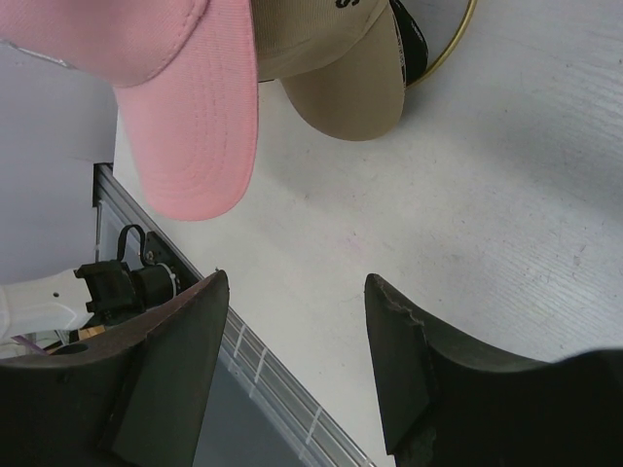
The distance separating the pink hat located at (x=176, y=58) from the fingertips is 0.111 metres.
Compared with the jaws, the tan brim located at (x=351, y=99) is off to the right.
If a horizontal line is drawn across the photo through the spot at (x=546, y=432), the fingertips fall above it.
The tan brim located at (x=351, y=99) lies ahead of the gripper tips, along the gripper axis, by 0.152 metres.
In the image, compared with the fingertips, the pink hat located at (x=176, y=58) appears higher.
